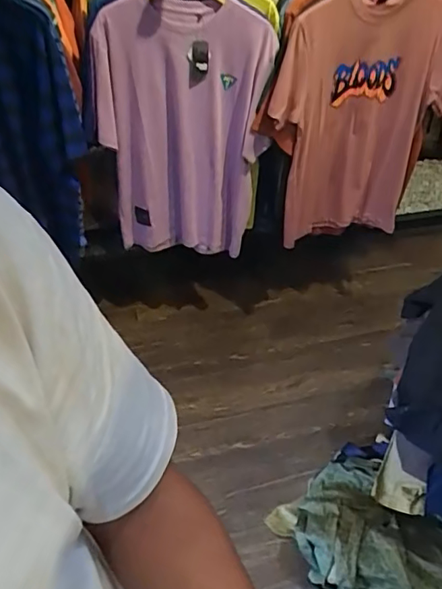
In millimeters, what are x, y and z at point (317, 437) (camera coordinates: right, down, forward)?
(304, 453, 1662)

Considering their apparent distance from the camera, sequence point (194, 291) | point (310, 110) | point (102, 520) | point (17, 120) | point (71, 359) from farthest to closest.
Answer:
point (194, 291) > point (310, 110) > point (17, 120) > point (102, 520) > point (71, 359)

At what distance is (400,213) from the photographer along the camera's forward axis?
7.637 ft

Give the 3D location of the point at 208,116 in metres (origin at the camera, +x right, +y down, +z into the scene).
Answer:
(-0.037, -0.525, 1.570)

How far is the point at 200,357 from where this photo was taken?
1.867m

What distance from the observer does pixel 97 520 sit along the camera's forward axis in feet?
1.311

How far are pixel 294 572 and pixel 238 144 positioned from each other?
118.9 cm

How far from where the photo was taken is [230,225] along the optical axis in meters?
1.728

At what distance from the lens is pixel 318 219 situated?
172.6 cm

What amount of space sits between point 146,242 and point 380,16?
3.059ft

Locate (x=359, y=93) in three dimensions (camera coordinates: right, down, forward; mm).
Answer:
(388, -564, 1497)

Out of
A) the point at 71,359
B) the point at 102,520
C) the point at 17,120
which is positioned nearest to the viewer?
the point at 71,359

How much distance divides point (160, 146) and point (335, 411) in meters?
1.006

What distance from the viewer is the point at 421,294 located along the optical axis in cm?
125.5

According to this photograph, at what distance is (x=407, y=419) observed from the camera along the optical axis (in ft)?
3.687

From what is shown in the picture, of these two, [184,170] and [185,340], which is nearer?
[184,170]

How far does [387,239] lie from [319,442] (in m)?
0.971

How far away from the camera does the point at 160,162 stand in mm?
1666

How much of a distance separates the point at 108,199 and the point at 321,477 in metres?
1.168

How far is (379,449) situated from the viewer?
155.6cm

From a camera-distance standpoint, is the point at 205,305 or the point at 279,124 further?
the point at 205,305

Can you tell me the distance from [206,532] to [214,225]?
137.4 centimetres

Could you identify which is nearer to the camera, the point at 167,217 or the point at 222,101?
the point at 222,101
